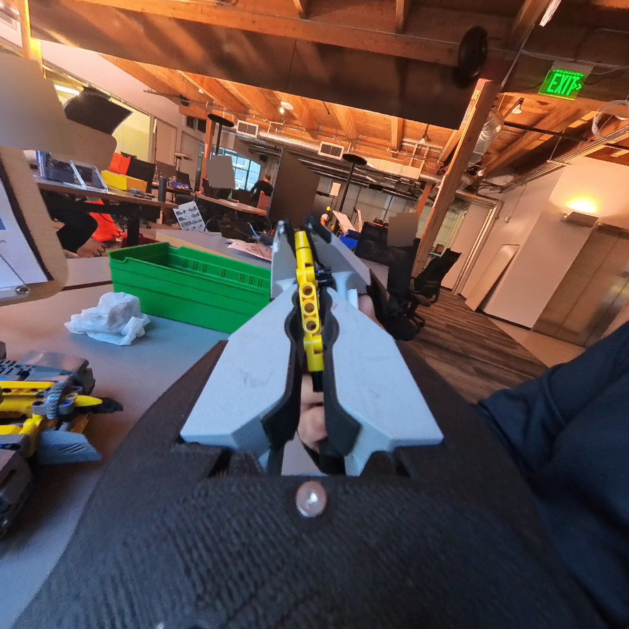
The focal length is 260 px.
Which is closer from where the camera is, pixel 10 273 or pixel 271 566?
pixel 271 566

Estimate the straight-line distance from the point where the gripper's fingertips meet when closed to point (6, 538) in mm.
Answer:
262

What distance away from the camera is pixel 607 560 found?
17.3cm

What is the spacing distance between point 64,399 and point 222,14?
17.318 ft

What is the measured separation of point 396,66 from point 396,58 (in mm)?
87

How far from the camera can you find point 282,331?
3.87 inches

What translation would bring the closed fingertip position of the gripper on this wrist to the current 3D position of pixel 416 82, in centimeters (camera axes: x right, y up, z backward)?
(131.8, 299.6, -326.7)

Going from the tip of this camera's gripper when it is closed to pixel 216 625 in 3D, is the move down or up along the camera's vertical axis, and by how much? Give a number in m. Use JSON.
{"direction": "down", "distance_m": 0.058}

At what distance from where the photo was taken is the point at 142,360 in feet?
1.23

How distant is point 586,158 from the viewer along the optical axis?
4018 millimetres

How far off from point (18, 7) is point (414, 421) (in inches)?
295.01

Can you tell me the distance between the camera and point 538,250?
14.915 feet

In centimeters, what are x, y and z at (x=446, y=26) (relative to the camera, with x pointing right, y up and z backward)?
(148.6, 323.5, -296.6)

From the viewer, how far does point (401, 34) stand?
10.037 feet

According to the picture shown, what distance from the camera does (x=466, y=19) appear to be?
2.91 meters

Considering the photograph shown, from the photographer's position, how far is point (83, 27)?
412.6 centimetres

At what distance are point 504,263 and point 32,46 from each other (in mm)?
8842

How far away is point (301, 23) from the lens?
3.29 metres

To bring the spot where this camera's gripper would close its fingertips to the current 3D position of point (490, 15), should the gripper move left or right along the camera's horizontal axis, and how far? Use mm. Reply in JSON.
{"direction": "right", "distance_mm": 1905}

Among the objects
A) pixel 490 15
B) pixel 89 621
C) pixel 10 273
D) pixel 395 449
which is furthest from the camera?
pixel 490 15

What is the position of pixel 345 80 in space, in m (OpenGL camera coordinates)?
(0.430, 3.216, -3.631)

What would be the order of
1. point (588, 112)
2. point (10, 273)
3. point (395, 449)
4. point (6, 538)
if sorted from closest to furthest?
1. point (395, 449)
2. point (6, 538)
3. point (10, 273)
4. point (588, 112)

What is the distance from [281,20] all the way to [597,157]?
490.3 centimetres

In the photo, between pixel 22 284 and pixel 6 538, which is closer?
pixel 6 538

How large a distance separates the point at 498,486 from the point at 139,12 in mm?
6488

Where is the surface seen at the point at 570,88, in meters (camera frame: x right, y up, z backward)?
(2.700, 2.375, -2.779)

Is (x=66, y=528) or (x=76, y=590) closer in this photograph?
(x=76, y=590)
